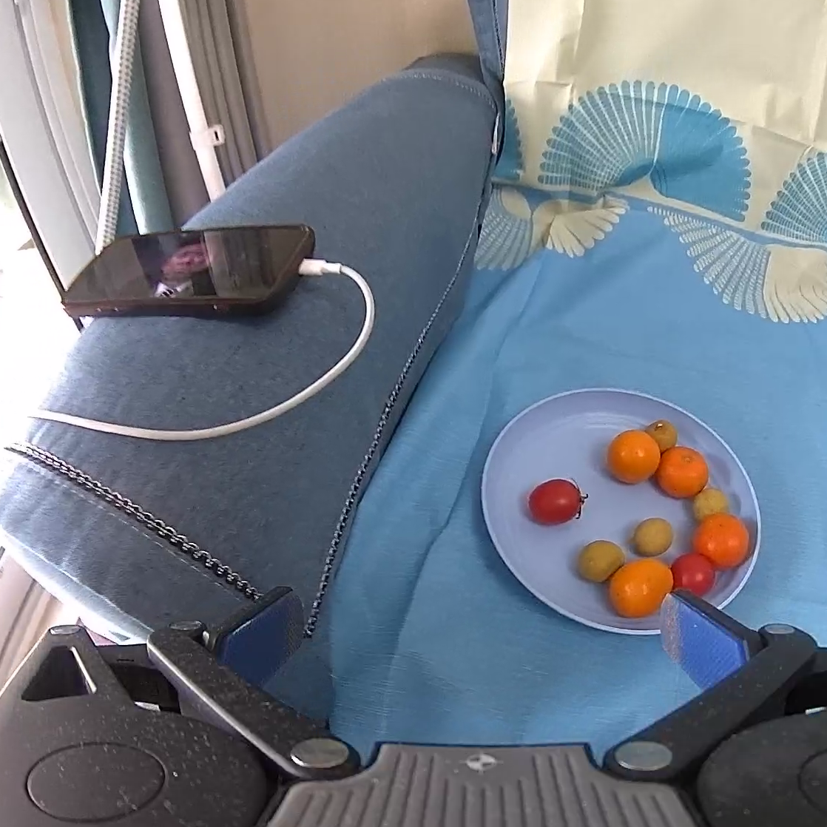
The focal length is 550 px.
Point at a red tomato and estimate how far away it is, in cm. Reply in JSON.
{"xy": [556, 501], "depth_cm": 34.5}
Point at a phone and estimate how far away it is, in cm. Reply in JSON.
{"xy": [223, 271], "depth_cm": 25.7}
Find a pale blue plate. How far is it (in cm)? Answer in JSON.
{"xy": [564, 435], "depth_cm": 39.5}
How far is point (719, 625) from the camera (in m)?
0.107
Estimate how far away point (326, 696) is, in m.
0.277
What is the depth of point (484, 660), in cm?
30.0
